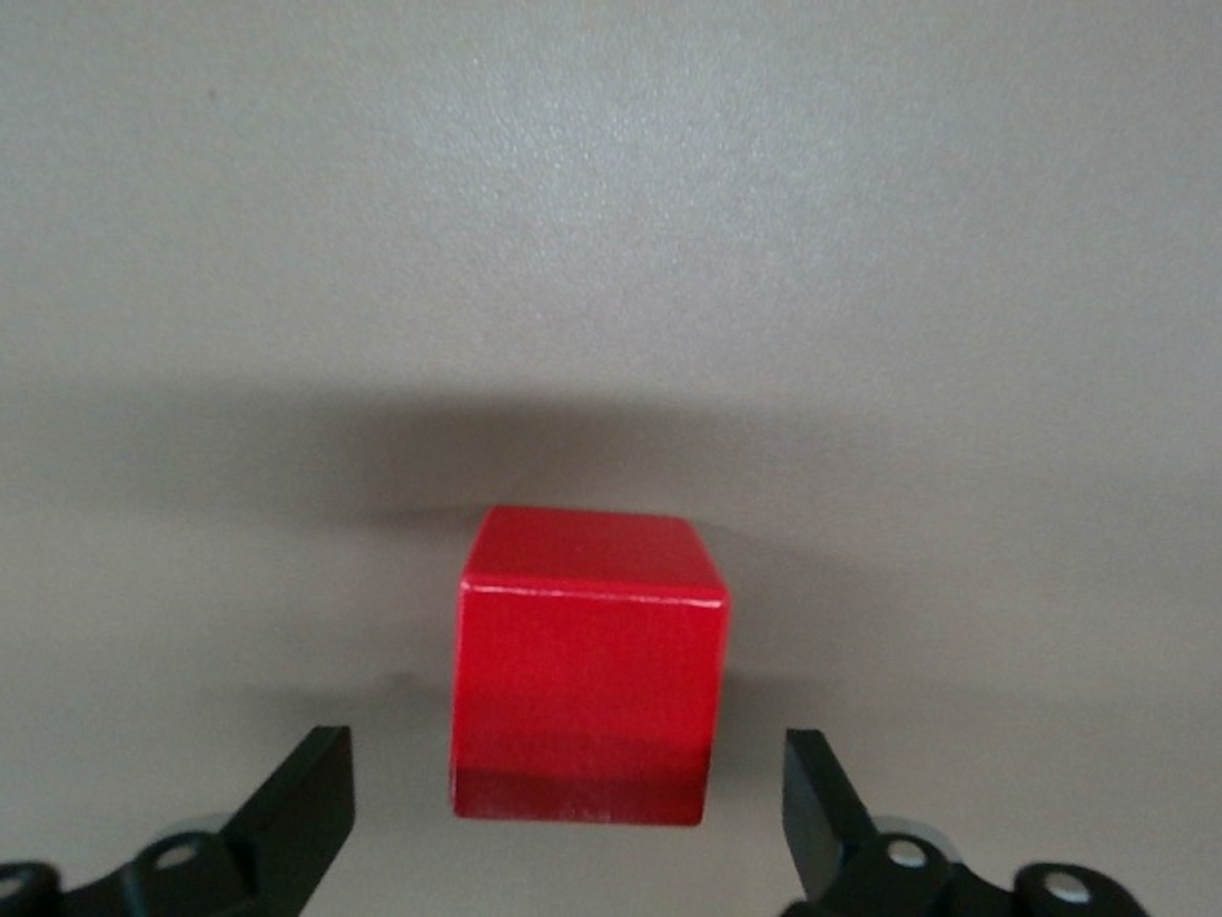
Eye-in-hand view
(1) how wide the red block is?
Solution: My estimate is 0.044 metres.
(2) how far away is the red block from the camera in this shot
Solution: Roughly 0.121 metres.
